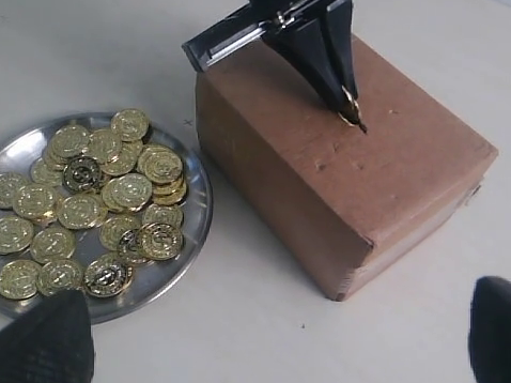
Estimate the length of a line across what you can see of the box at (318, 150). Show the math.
Actual size ≈ 16.3 cm
Edge pixels: (253, 206), (406, 76)
Size in the image = √((406 − 253)² + (206 − 76)²) = 201 px
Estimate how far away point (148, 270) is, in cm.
42.3
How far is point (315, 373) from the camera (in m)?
0.386
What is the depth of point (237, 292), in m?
0.418
